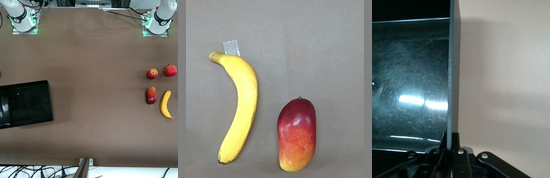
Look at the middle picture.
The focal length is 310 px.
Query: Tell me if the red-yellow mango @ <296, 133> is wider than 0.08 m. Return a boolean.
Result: False
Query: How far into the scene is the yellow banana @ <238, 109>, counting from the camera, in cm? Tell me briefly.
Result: The camera sees the yellow banana @ <238, 109> at a depth of 50.8 cm.
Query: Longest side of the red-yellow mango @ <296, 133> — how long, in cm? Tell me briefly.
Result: Based on the photo, the length of the red-yellow mango @ <296, 133> is estimated at 11.5 cm.
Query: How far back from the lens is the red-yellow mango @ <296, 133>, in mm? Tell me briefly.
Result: Seen from the camera, the red-yellow mango @ <296, 133> lies at a depth of 481 mm.
